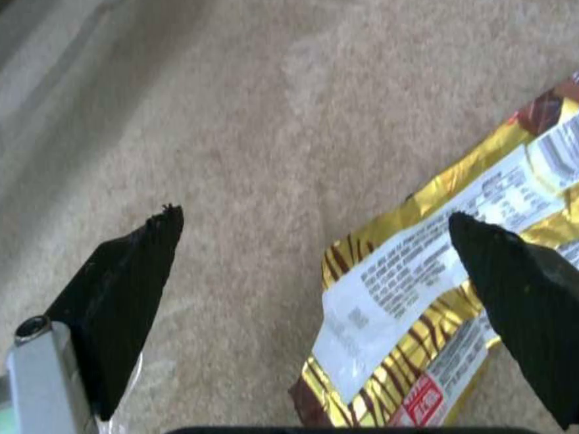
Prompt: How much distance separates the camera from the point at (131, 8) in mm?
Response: 384 mm

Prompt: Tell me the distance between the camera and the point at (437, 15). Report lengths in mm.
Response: 223 mm

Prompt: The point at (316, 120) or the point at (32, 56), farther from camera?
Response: the point at (32, 56)

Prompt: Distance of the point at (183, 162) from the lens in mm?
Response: 250 mm

